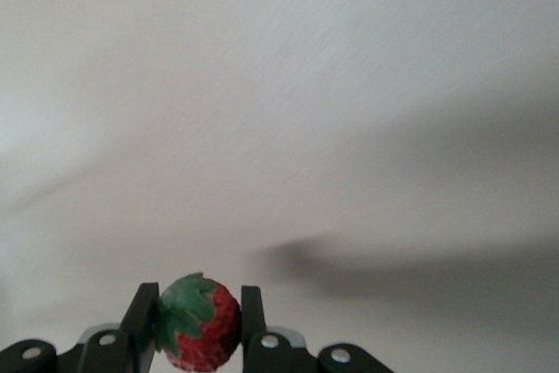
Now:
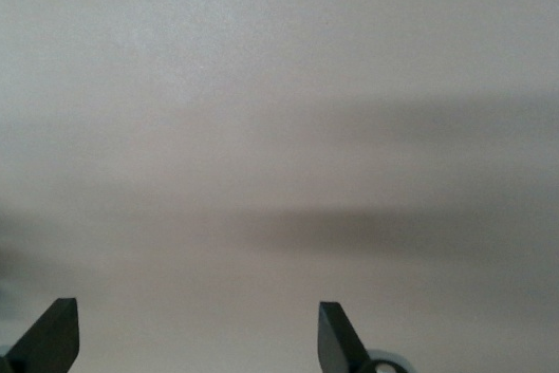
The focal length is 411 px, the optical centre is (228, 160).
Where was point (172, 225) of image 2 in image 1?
[498, 12]
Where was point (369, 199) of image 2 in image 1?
out of view
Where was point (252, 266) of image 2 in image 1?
out of view
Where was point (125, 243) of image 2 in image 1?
[387, 100]
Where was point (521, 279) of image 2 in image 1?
out of view
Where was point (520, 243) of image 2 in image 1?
out of view
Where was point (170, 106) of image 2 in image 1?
out of view
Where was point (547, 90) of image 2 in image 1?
out of view
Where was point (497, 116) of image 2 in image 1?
out of view
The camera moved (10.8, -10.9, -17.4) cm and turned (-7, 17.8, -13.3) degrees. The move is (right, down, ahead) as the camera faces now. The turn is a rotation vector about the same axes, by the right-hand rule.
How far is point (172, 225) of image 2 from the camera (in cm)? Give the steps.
Same point in image 1: (498, 12)
Lens distortion: small
Corrected for the turn = (498, 12) rotated by (7, -17.8, 13.3) degrees = (377, 26)
Parallax in x = 377 - 172 = 205 px
Pixels from centre = 377 - 228 = 149 px
Depth = (focal length · move right - pixels from centre · move ahead) / parallax = (411 · 10.8 - 149 · (-17.4)) / 205 = (4438.8 - (-2592.6)) / 205 = 7031.4 / 205 = 34.3 cm
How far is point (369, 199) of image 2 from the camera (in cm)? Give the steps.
Same point in image 1: out of view, so can't triangulate
Estimated depth ≈ 29.9 cm
